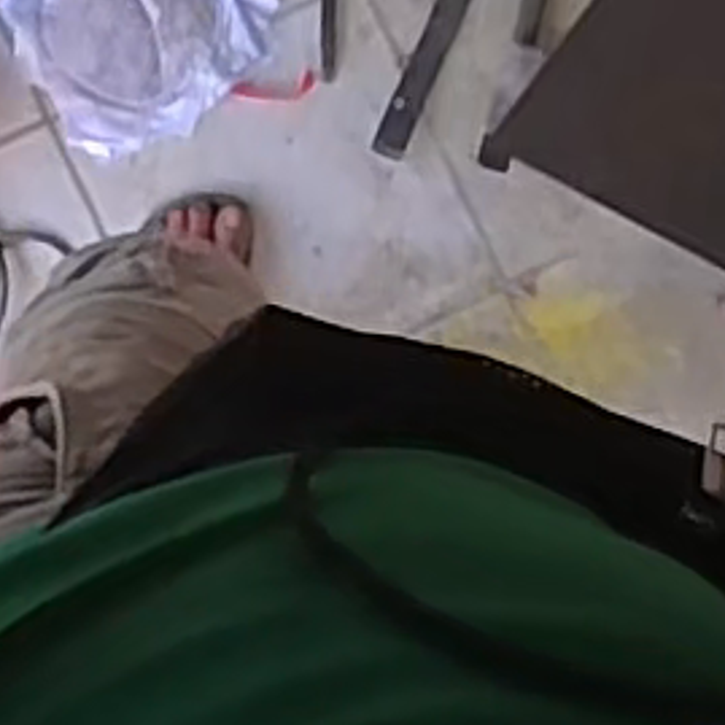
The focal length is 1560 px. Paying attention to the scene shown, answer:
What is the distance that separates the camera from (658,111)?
37.6cm

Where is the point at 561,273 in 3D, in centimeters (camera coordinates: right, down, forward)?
(18.7, -8.3, 145.2)

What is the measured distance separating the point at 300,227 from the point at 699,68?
1.094m

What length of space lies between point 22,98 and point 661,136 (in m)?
1.154

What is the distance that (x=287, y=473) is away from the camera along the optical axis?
0.411m

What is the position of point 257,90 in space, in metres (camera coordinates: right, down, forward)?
(-0.096, -0.251, 1.456)

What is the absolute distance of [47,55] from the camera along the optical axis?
144.6 cm

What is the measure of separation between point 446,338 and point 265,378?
973mm

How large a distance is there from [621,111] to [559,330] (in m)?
1.088

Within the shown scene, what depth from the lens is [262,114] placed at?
1457 mm

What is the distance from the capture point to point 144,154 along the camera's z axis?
147.0 centimetres

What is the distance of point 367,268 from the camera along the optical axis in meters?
1.459

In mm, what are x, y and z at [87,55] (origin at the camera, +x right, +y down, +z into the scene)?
(-248, -280, 1451)

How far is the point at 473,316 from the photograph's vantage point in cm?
146.0

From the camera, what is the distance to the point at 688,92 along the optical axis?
376mm

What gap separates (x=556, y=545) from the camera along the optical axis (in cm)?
40.6
